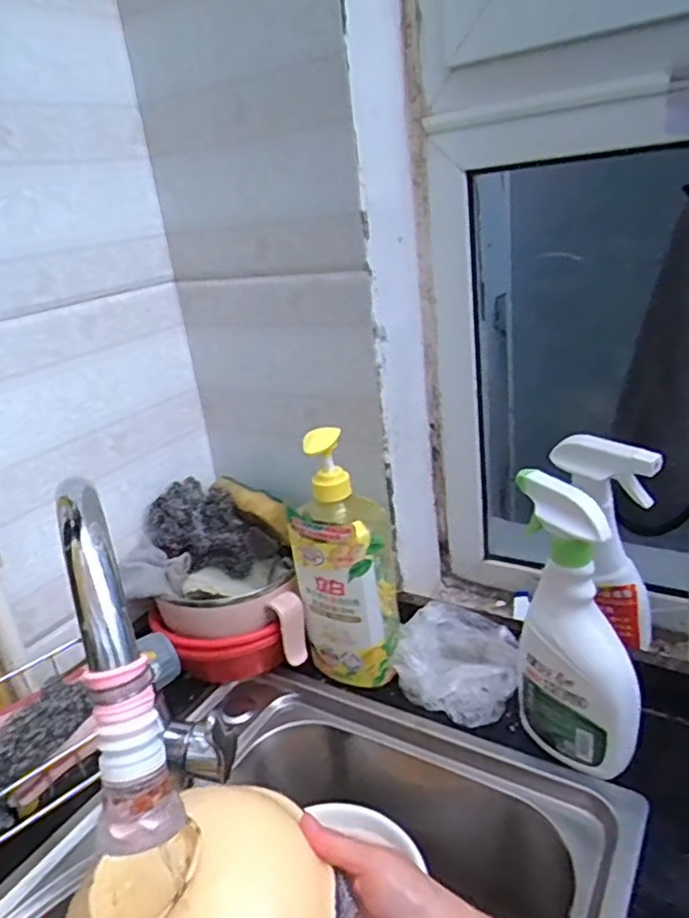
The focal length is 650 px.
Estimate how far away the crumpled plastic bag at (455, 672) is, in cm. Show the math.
Opposite edges: (399, 634), (516, 689)
Real size: about 12.8 cm
Size in the image = sqrt((516 - 399)^2 + (689 - 634)^2) = 129 px
Depth = focal length * real size / size in the image = 650 * 12.8 / 129 = 64.5 cm
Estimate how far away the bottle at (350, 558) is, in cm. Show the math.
Opposite edges: (326, 426), (359, 688)
Real size: about 26.2 cm
Size in the image = sqrt((359 - 326)^2 + (688 - 426)^2) = 264 px
Depth = focal length * real size / size in the image = 650 * 26.2 / 264 = 64.5 cm
